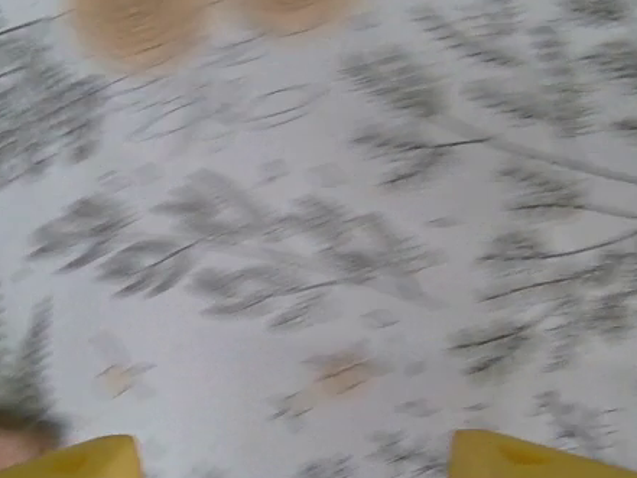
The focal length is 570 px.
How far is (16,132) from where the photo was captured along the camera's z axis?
154 mm

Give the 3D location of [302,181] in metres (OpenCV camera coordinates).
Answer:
(-0.004, -0.014, 0.139)

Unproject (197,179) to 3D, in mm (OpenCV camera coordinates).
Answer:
(-31, -15, 144)

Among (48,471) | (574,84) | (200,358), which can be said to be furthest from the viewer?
(200,358)

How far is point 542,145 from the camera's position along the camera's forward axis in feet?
0.422

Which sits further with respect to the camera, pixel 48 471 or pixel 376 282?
pixel 376 282

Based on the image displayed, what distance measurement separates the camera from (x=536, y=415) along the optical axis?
132mm

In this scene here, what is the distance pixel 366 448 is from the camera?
140 millimetres

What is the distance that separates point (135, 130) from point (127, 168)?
1.0 centimetres

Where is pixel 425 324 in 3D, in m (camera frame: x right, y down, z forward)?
(0.025, 0.020, 0.136)

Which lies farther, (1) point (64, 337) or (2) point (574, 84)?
(1) point (64, 337)

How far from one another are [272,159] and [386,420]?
7.0 cm

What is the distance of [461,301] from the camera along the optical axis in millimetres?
134

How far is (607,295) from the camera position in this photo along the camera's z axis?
12.8 centimetres

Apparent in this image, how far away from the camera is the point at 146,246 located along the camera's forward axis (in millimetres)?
148

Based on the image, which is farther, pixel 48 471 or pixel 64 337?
pixel 64 337

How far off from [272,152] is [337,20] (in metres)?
0.035

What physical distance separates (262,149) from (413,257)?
0.046 metres

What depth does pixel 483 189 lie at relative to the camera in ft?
0.432

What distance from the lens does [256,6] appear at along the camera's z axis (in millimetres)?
139

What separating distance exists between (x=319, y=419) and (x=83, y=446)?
71 millimetres

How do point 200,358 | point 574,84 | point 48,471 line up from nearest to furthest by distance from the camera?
point 48,471, point 574,84, point 200,358

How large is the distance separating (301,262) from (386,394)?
39 mm
